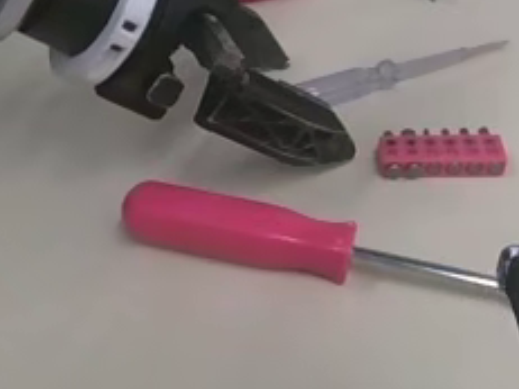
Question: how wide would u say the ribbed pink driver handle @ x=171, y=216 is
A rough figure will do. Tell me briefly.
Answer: Around 23 millimeters, I'd say.

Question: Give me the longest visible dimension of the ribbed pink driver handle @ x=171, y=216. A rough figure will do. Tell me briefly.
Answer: around 85 millimeters

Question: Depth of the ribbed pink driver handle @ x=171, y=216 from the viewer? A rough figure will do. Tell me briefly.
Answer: I'd say 330 millimeters.

